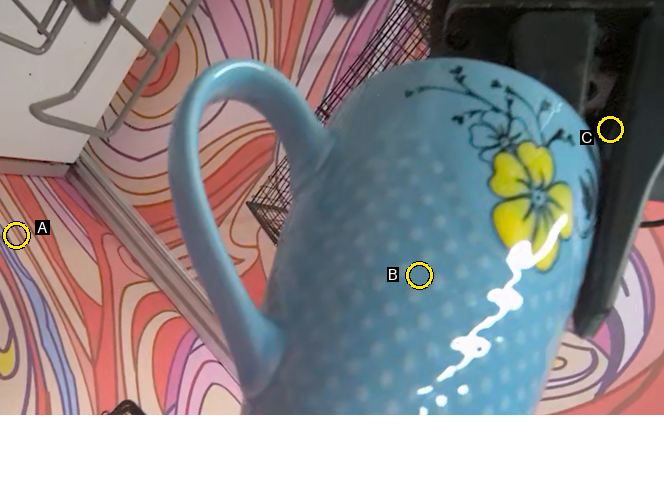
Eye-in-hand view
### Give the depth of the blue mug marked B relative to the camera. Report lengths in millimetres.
106 mm

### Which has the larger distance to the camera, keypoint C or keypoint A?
Keypoint A

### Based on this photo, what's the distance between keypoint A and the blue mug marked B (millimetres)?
617 mm

